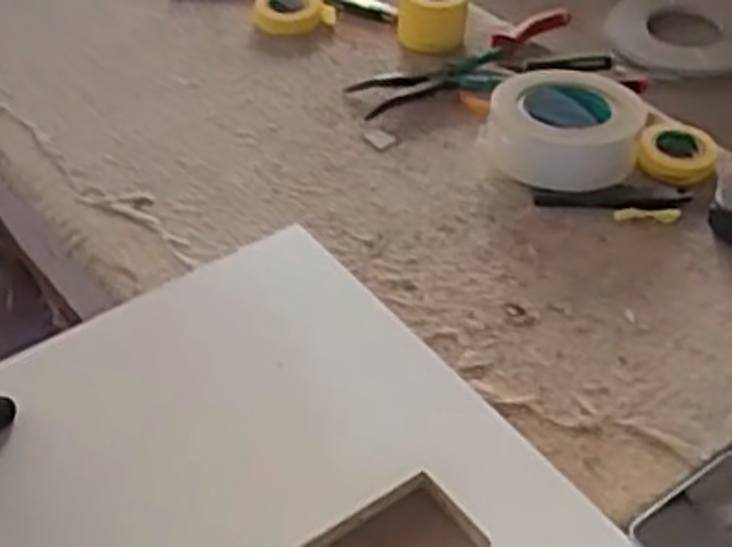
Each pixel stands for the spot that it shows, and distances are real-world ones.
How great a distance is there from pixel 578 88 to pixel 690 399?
31.4 centimetres

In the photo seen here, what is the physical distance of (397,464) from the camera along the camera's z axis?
0.634 m

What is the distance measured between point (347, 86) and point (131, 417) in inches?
16.39

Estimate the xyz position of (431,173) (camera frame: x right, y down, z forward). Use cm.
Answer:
(5.4, -8.2, 86.3)

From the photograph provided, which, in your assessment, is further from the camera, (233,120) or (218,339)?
(233,120)

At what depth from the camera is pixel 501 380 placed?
2.326 ft

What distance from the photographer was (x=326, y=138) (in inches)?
35.45

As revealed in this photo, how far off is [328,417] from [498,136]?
0.318 m

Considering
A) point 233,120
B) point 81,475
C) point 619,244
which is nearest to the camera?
point 81,475

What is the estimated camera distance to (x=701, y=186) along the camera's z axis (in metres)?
0.844

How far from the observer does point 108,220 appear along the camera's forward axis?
0.822 metres

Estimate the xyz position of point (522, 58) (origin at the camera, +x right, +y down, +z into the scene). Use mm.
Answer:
(146, -200, 981)

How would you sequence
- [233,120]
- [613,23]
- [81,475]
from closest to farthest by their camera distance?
1. [81,475]
2. [233,120]
3. [613,23]

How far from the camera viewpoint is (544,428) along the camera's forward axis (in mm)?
683

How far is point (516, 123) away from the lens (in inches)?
33.57

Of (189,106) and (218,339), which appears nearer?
(218,339)

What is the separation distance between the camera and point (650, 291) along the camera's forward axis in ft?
2.545

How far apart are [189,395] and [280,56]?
0.427 meters

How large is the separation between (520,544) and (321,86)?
0.499 metres

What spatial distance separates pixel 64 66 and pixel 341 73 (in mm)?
261

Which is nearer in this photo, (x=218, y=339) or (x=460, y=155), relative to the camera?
(x=218, y=339)

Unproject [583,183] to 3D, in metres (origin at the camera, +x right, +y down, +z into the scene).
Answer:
(0.175, -0.073, 0.844)

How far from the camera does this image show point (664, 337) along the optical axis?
0.740 m
